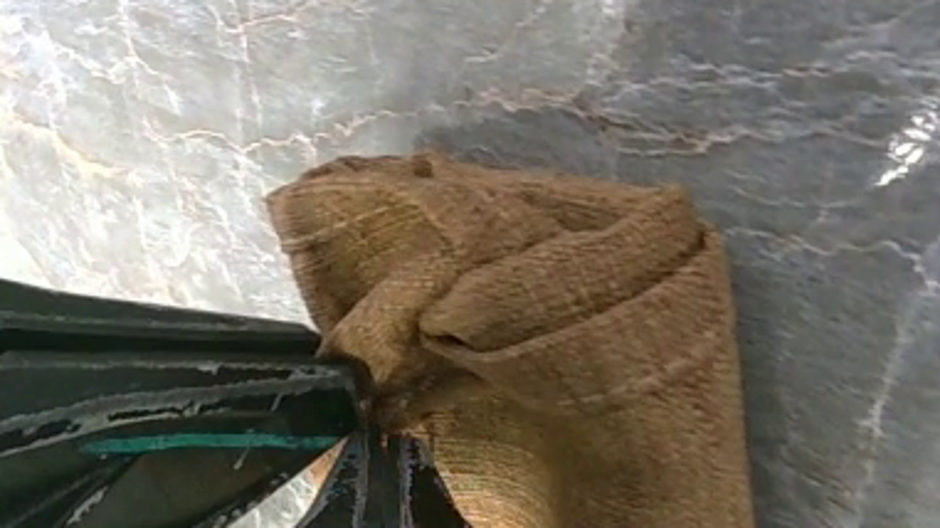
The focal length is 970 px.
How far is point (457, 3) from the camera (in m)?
0.144
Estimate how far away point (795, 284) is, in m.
0.120
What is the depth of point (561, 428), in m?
0.123
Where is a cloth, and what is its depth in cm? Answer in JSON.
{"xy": [534, 319], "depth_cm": 11.5}
